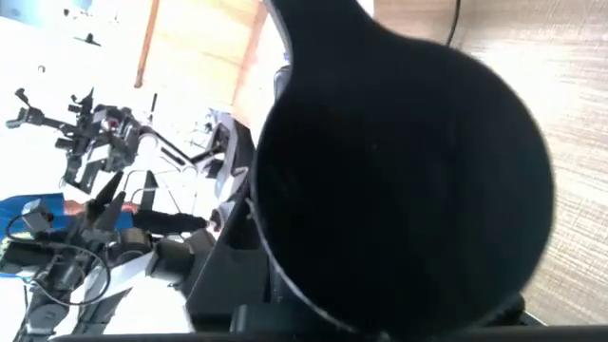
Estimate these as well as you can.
straight-line distance the surface at (542,87) to the surface at (556,61): 3 cm
the surface at (542,87) depth estimate: 31 cm
depth at the surface at (237,25): 85 cm
